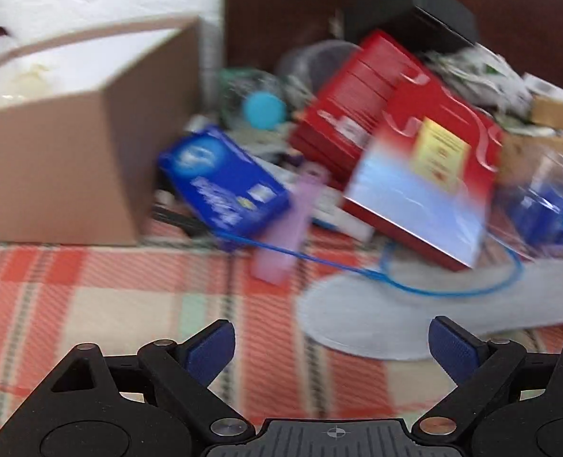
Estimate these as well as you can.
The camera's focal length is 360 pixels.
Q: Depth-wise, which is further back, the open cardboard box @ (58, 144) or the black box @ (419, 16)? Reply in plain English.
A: Comparing how far the open cardboard box @ (58, 144) and the black box @ (419, 16) are from the camera, the farther is the black box.
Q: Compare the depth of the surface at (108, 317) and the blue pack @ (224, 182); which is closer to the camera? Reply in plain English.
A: Between the surface at (108, 317) and the blue pack @ (224, 182), the one more in the foreground is the surface at (108, 317).
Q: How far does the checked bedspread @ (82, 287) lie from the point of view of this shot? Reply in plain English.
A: The camera sees the checked bedspread @ (82, 287) at a depth of 219 millimetres.
